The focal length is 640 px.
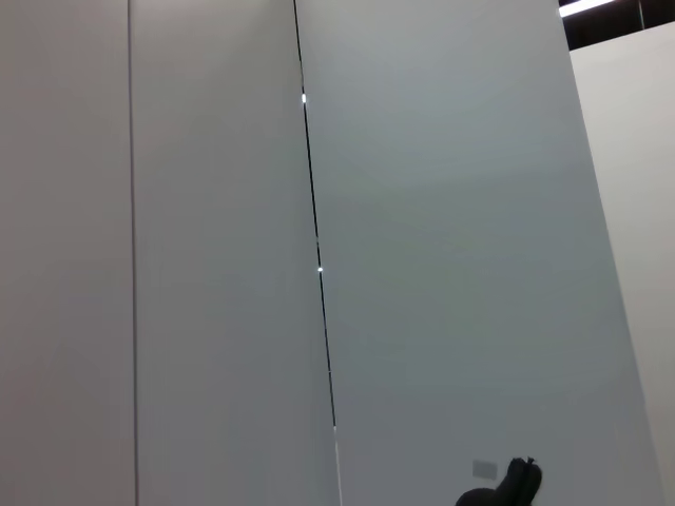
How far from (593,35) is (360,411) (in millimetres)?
2762

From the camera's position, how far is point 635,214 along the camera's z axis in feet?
7.683

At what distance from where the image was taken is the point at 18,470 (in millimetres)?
451

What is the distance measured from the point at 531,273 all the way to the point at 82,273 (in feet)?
1.937

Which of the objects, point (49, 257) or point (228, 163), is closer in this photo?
point (49, 257)

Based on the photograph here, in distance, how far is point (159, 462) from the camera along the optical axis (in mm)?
586

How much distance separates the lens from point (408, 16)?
1.023 m

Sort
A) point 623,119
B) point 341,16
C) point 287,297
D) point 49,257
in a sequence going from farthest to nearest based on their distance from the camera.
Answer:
point 623,119 → point 341,16 → point 287,297 → point 49,257

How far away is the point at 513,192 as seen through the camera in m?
0.916

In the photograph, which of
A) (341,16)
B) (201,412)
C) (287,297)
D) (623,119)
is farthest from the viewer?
(623,119)

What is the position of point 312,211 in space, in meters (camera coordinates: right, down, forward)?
(-0.029, -0.072, 1.030)

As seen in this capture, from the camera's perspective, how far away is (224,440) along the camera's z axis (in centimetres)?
68.3

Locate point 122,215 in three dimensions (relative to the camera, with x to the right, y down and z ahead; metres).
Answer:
(-0.195, -0.038, 0.607)

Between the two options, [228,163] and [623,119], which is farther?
[623,119]

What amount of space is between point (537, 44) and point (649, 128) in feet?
5.490

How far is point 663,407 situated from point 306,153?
1789 millimetres

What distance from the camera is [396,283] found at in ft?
3.128

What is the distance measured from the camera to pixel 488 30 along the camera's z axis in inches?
38.16

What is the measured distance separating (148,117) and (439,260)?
46.2 centimetres

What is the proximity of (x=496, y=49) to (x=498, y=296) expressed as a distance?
371 millimetres

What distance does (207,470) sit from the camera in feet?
2.126

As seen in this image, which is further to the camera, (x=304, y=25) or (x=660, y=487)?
(x=304, y=25)

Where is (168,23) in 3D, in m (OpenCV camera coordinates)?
(-0.186, -0.267, 0.742)
